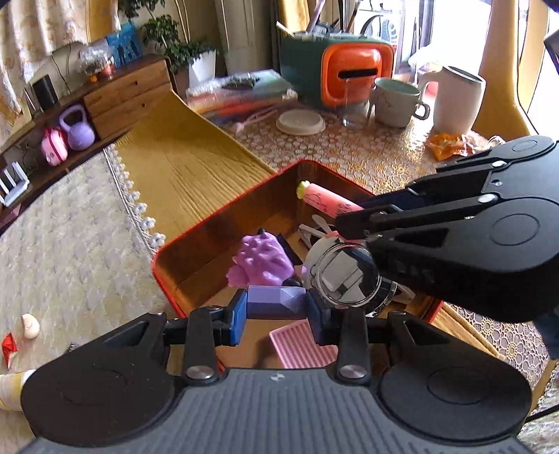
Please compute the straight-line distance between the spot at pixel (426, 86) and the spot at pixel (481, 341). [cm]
47 centimetres
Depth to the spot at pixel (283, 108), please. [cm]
It's roughly 46 centimetres from the lens.
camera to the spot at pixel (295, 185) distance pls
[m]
0.26 metres, roughly.
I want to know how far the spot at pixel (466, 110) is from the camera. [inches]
Maybe 13 inches.
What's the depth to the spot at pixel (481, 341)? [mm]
Depth: 178 millimetres.
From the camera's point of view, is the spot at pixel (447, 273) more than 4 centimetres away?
yes
